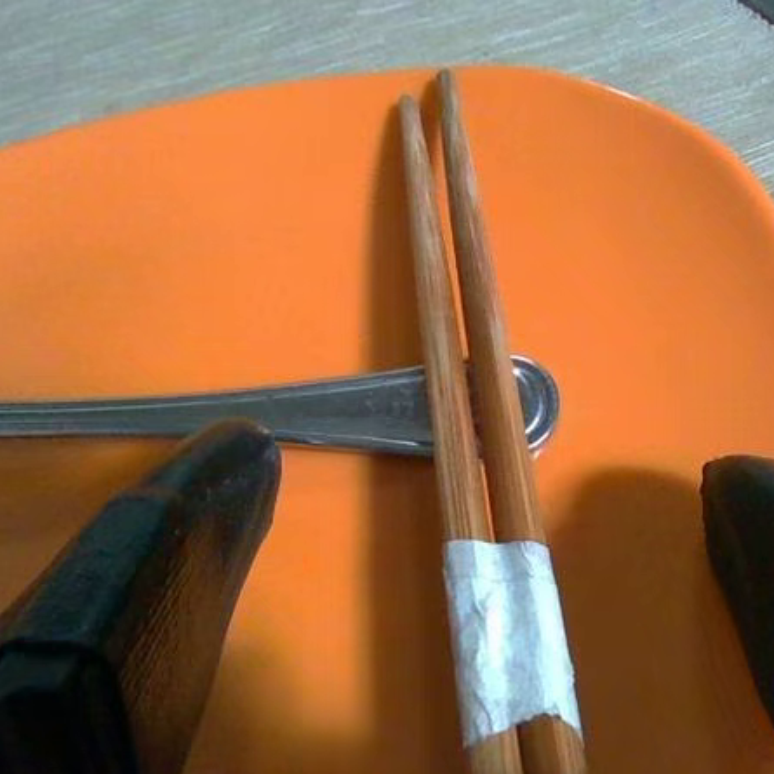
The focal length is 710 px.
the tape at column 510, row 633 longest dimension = 2.1 cm
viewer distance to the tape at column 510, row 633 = 8.1 cm
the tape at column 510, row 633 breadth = 1.3 cm
